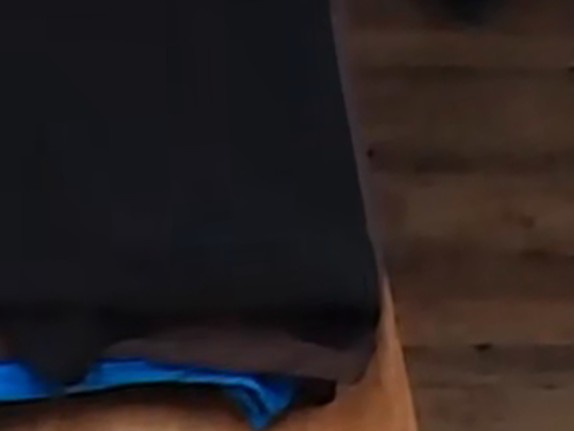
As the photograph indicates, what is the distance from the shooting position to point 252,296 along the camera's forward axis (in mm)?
775

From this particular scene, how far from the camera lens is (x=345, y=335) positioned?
788 millimetres

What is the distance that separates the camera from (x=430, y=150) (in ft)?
6.751

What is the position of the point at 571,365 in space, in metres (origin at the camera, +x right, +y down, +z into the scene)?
(0.404, 0.212, 1.863)

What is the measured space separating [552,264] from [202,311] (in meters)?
1.291

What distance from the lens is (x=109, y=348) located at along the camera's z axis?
77.7 cm

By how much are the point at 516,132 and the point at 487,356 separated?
446 mm

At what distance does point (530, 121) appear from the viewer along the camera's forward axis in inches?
84.33

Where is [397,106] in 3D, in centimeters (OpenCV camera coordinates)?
(18.1, -18.0, 209.5)

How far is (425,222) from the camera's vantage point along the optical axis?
1965 millimetres

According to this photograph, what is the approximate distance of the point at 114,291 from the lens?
758 mm

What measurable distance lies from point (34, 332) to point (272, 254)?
153mm

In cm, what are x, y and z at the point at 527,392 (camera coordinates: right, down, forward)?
(33.4, 24.7, 182.3)

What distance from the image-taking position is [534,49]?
7.751ft

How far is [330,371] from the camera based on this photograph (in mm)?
802

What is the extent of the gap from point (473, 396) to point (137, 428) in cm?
105.3
